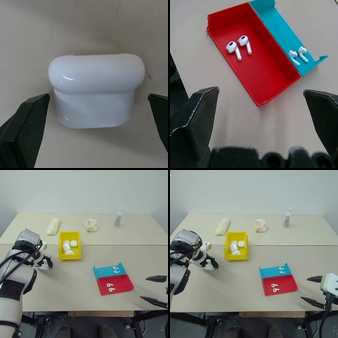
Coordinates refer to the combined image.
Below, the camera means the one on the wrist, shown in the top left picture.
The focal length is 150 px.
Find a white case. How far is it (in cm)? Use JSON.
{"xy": [96, 91], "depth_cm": 8.1}
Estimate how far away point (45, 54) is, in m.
0.090
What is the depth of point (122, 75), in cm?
7.6
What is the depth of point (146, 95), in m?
0.100
